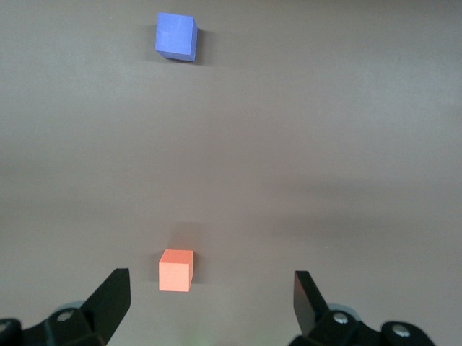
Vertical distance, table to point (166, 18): 5.9 cm
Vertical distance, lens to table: 56.2 cm
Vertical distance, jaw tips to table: 41.4 cm
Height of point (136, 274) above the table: 0.0 cm
